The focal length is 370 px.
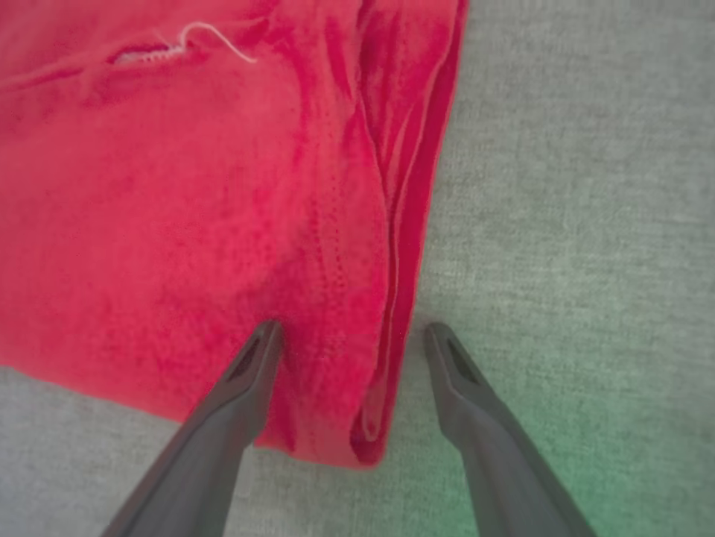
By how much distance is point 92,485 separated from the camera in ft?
0.377

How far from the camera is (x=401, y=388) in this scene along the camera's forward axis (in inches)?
3.78

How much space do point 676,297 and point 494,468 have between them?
0.061 metres

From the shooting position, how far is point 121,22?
4.45 inches

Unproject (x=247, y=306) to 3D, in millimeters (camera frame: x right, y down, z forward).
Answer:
(-30, 10, 100)

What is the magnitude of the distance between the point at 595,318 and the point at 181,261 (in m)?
0.109

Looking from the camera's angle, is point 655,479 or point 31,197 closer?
point 655,479

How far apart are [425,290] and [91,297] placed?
0.100 meters

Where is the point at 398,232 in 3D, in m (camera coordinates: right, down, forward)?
(0.010, -0.009, 0.094)

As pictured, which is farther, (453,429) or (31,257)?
(31,257)

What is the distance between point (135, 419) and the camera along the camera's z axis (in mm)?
111

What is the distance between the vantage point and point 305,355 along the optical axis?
9.6 centimetres

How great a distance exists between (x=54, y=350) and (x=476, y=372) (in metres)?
0.127

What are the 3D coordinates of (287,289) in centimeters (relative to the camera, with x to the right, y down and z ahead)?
(-1.9, 0.6, 9.7)

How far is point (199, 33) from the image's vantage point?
107mm

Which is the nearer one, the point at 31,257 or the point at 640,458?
the point at 640,458

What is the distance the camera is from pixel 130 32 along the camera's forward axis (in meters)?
0.112

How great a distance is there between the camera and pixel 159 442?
109 millimetres

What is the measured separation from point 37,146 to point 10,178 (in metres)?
0.015

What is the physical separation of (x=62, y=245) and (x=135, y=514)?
9.6 cm

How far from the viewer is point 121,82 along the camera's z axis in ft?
0.368
